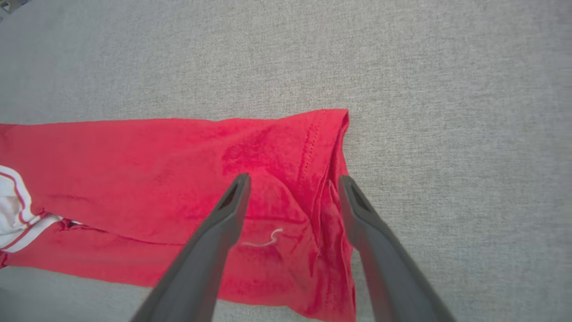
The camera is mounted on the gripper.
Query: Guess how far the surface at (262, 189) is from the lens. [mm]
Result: 147 mm
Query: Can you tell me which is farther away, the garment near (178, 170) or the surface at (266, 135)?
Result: the garment near (178, 170)
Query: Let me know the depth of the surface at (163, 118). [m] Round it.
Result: 0.19 m
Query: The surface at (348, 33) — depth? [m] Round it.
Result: 0.16 m
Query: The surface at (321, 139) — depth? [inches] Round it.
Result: 5 in
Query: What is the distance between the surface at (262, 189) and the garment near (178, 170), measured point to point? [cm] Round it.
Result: 7 cm
